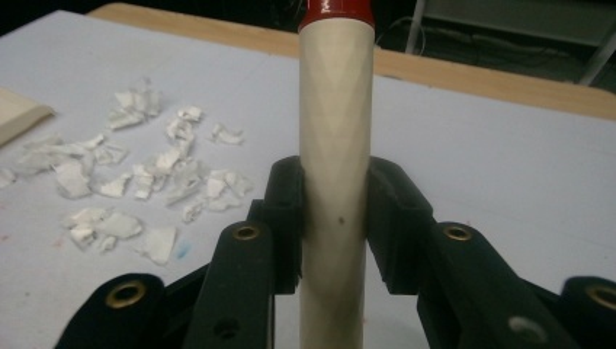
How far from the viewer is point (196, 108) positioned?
0.330 metres

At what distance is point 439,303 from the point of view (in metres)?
0.070

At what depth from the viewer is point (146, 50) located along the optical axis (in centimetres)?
41.7

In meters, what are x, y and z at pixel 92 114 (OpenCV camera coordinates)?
(-0.226, -0.065, 0.330)

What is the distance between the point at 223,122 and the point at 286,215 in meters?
0.258

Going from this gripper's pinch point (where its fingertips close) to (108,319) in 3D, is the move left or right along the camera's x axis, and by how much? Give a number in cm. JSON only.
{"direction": "left", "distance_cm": 4.3}

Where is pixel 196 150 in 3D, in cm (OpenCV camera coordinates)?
(-10.1, -2.3, 29.0)

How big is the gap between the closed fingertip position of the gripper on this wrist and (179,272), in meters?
0.149

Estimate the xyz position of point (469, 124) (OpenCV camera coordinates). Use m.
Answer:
(0.158, -0.049, 0.303)

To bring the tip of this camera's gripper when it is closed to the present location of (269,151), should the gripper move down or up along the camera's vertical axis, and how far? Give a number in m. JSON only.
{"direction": "up", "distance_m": 0.030}

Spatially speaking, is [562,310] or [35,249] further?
[35,249]

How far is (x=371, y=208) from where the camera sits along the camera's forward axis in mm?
94

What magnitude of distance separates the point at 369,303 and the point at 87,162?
0.883 ft

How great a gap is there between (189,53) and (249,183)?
0.245 meters

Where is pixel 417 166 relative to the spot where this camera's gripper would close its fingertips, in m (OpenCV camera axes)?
(0.086, -0.016, 0.158)

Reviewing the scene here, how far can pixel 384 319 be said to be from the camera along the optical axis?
189 millimetres

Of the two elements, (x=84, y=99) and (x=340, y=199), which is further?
(x=84, y=99)

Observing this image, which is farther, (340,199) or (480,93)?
(480,93)

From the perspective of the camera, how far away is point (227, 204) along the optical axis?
0.249 meters

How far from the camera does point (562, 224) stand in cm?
22.8

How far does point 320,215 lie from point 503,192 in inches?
8.52

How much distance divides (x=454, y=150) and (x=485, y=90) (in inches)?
5.53

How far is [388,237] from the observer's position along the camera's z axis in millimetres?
79

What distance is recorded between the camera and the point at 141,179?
267 mm

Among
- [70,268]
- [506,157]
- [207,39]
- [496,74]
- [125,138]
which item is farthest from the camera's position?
[207,39]

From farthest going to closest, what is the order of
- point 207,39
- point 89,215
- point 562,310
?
point 207,39 > point 89,215 > point 562,310

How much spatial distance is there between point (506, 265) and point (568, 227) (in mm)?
223
